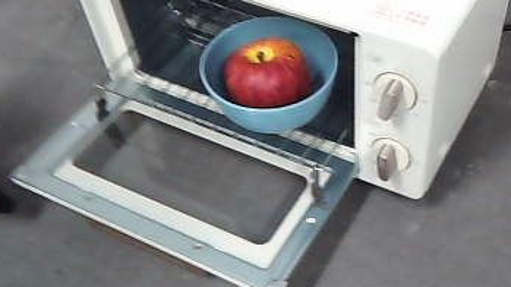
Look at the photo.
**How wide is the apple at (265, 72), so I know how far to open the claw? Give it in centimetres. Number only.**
7.0

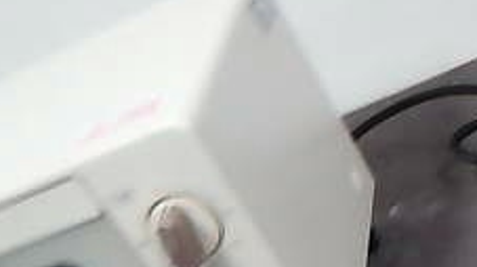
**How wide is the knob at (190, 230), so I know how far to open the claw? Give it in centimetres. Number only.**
3.6

